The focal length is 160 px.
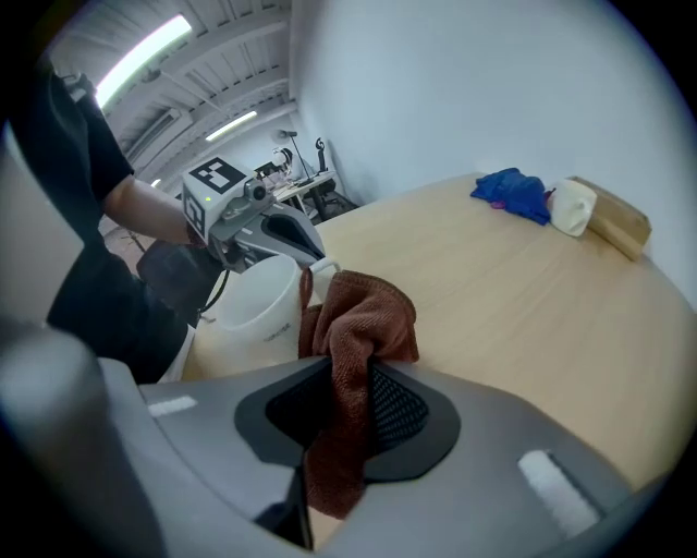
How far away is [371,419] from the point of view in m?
0.09

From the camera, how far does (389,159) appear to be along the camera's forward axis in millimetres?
1060

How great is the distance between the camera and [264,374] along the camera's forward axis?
7.2 cm

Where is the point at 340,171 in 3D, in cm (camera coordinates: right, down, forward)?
(-14.1, -160.1, 227.5)

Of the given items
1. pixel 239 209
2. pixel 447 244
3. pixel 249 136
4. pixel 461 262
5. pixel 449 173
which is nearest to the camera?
pixel 239 209

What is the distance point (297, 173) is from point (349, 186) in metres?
0.83

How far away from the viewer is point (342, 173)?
2246 millimetres

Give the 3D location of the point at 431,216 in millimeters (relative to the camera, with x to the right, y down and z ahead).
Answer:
(181, -131, 328)

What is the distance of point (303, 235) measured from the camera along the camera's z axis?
0.20m

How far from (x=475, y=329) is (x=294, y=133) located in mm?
1677

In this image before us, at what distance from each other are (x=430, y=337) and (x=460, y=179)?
0.58 metres

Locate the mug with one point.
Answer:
(263, 299)

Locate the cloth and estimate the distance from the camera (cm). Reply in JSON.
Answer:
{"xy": [366, 322], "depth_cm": 9.7}

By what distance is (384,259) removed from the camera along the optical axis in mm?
270

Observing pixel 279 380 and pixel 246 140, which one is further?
pixel 246 140

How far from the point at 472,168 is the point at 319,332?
813 millimetres

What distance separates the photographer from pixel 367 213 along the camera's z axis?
422 millimetres

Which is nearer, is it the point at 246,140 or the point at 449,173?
the point at 449,173

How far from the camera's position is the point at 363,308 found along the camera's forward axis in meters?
0.10
